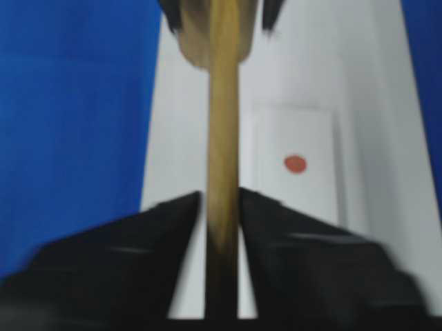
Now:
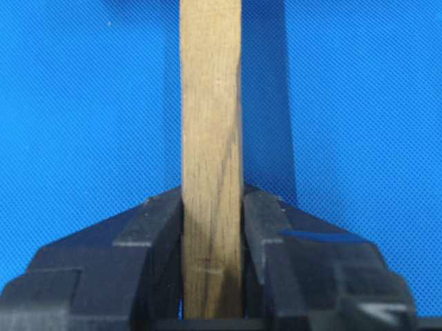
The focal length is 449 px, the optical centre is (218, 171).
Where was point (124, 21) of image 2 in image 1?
out of view
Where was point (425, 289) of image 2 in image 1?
out of view
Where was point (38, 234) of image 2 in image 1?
out of view
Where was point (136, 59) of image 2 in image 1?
out of view
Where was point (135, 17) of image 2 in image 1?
out of view
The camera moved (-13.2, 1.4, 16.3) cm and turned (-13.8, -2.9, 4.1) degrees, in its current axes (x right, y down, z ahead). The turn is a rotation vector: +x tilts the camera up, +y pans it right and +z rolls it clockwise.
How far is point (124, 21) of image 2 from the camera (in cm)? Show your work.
Same point in image 1: out of view, so can't triangulate
Depth ~ 16.2 cm
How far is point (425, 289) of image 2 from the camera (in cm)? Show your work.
Same point in image 1: out of view, so can't triangulate
Depth ~ 14.5 cm
